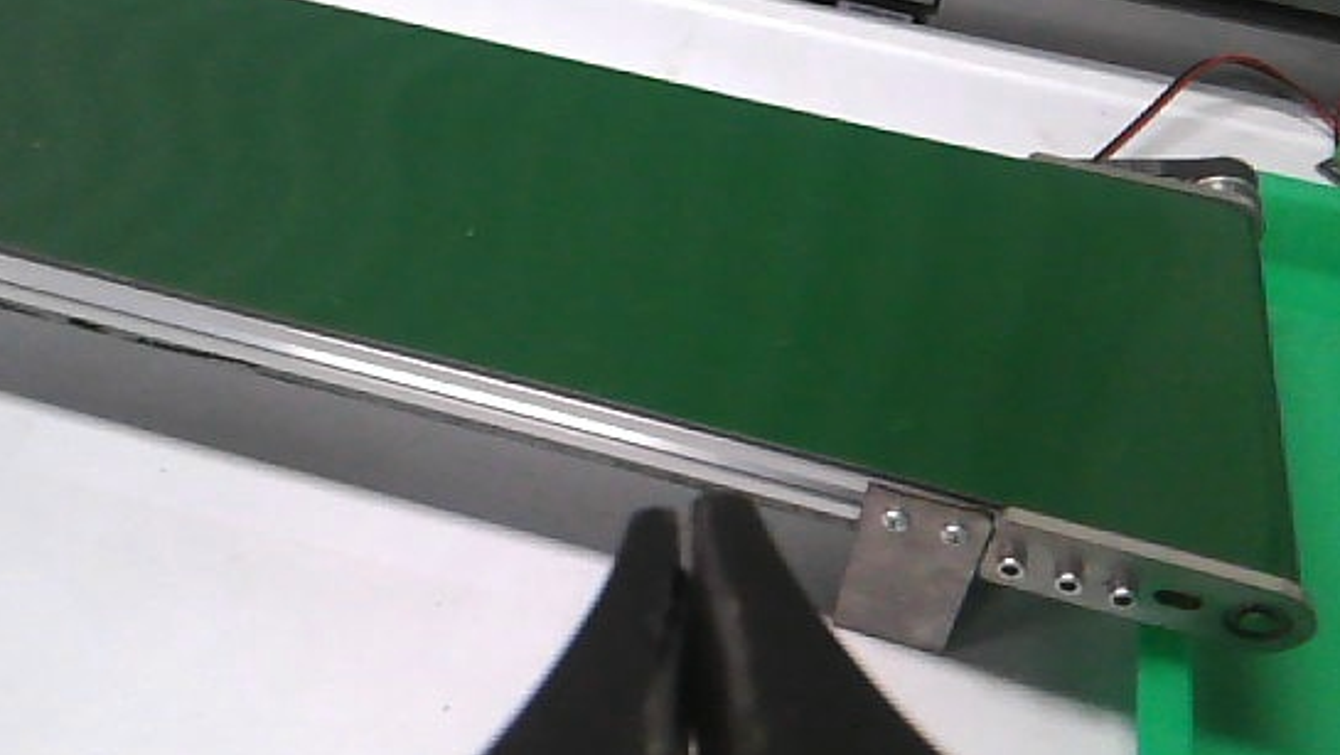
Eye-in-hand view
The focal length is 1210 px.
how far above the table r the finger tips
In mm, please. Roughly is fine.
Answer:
I'd estimate 221 mm.
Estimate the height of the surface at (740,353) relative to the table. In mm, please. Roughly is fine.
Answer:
It's 68 mm up.
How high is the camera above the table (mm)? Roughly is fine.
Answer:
It's 326 mm up.
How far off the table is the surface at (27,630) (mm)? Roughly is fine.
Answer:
It's 0 mm up.
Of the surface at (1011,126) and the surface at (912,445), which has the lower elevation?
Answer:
The surface at (1011,126) is lower.
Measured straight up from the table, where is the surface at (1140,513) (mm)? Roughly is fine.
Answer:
It's 69 mm up.
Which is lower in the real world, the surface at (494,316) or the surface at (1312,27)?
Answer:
It's the surface at (1312,27).
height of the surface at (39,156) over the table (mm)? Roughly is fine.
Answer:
Its height is 69 mm.
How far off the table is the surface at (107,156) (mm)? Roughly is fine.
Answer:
Its height is 69 mm.
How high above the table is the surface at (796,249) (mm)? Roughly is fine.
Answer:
Its height is 68 mm.
